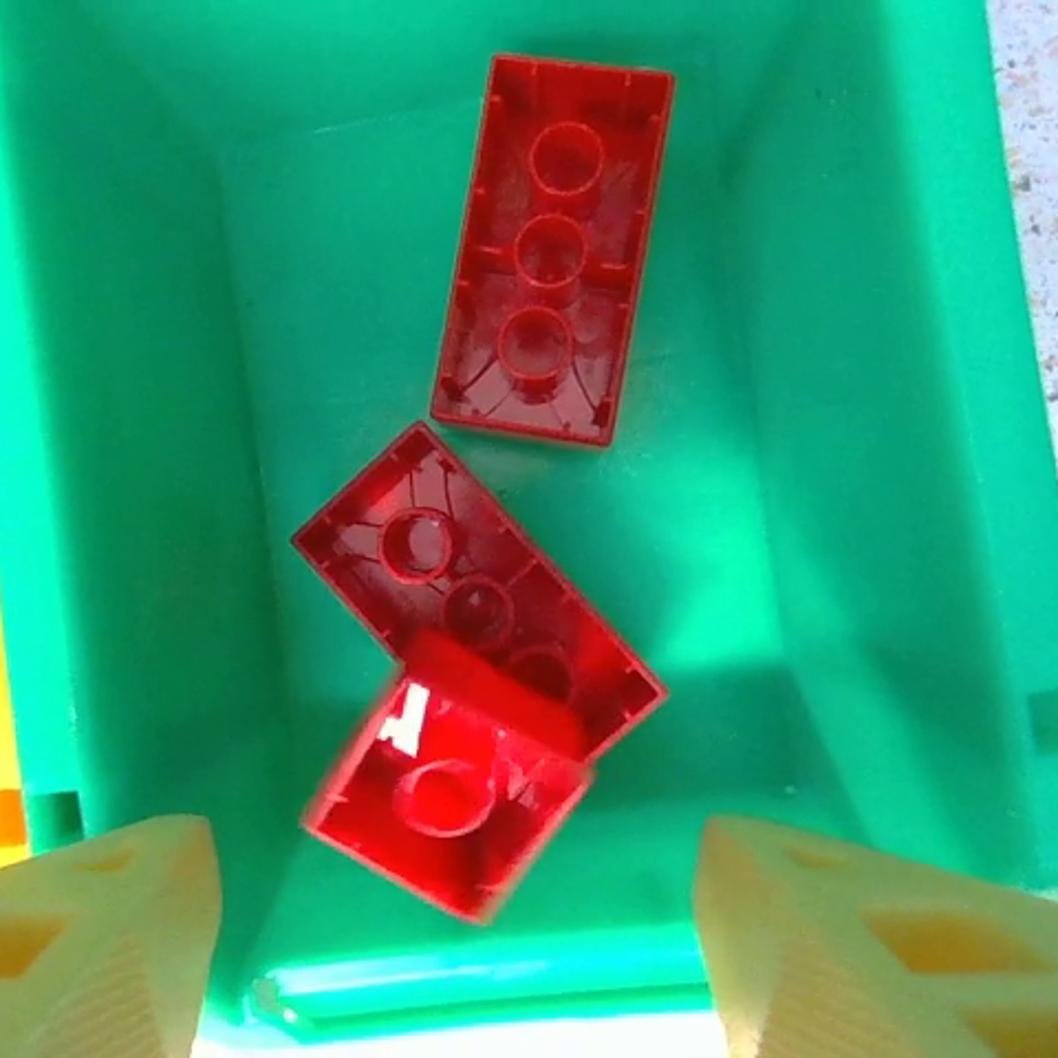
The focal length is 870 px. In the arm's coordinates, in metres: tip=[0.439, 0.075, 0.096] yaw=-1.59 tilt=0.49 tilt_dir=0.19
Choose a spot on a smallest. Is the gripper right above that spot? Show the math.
Smallest: pixel (444, 794)
Spot straight below the gripper: (486, 758)
Offset right in the picture ≈ -0.008 m
Offset up in the picture ≈ -0.006 m
Picture right, in the arm's axes = (cos(yaw), sin(yaw)) = (cos(-1.59), sin(-1.59)) = (-0.019, -1.000)
Picture up, in the arm's axes = (-sin(yaw), cos(yaw)) = (1.000, -0.019)
Move = offset right × picture right + offset up × picture up = -0.008 × (-0.019, -1.000) + (-0.006) × (1.000, -0.019) = (-0.006, 0.008) m
New position = tip + move = (0.439, 0.075) + (-0.006, 0.008) = (0.433, 0.083) m
Length of the move = √((-0.006)² + 0.008²) = 0.010 m
Lined up (within 0.02 m)? 0.010 < 0.02, so yes
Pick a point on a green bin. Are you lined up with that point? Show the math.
Green bin: pixel (880, 441)
Spot straight below the gripper: (486, 758)
Offset right in the picture ≈ 0.052 m
Offset up in the picture ≈ 0.046 m
Picture right, in the arm's axes = (cos(yaw), sin(yaw)) = (cos(-1.59), sin(-1.59)) = (-0.019, -1.000)
Picture up, in the arm's axes = (-sin(yaw), cos(yaw)) = (1.000, -0.019)
Move = offset right × picture right + offset up × picture up = 0.052 × (-0.019, -1.000) + 0.046 × (1.000, -0.019) = (0.045, -0.053) m
New position = tip + move = (0.439, 0.075) + (0.045, -0.053) = (0.484, 0.022) m
Length of the move = √(0.045² + (-0.053)²) = 0.070 m
Lined up (within 0.02 m)? 0.070 ≥ 0.02, so no
